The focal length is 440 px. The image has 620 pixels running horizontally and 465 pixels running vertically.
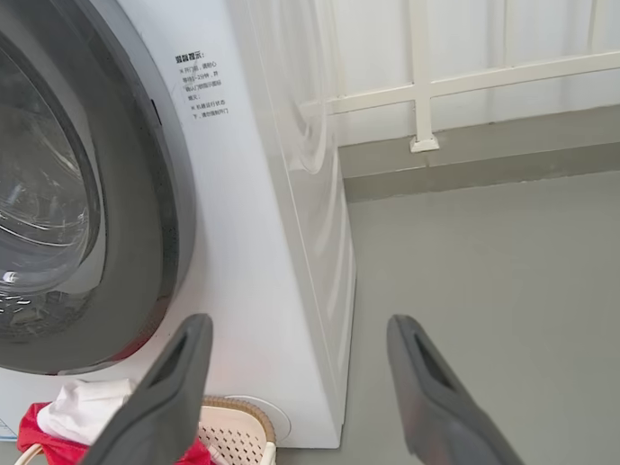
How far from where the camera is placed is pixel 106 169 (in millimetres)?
354

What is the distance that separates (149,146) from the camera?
333 mm

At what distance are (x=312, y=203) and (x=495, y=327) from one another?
41.7cm

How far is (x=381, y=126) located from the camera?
1407 millimetres

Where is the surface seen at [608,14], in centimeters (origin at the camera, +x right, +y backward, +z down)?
(73.6, -118.1, -53.4)

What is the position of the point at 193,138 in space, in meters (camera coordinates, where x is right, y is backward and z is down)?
(-0.097, -0.375, -0.078)

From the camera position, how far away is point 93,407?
50.6 cm

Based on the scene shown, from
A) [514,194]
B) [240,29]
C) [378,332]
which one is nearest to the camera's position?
[240,29]

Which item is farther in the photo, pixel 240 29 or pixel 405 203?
pixel 405 203

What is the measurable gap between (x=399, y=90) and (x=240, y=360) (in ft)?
3.25

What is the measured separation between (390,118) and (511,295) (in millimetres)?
746

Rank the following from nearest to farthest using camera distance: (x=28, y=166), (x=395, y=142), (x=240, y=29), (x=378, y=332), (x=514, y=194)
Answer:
(x=240, y=29) < (x=28, y=166) < (x=378, y=332) < (x=514, y=194) < (x=395, y=142)

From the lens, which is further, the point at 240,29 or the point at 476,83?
the point at 476,83

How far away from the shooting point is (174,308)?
1.540ft

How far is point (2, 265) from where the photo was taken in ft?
1.65

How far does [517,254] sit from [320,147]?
0.51 metres

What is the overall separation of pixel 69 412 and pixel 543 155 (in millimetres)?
1166

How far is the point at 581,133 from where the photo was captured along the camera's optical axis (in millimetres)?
1205

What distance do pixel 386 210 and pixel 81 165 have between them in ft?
3.02

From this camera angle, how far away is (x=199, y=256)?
16.98 inches

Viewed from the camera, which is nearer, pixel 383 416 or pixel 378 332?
pixel 383 416

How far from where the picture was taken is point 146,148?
0.33 m

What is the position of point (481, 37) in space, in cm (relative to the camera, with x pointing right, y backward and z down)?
(45.3, -126.5, -51.4)
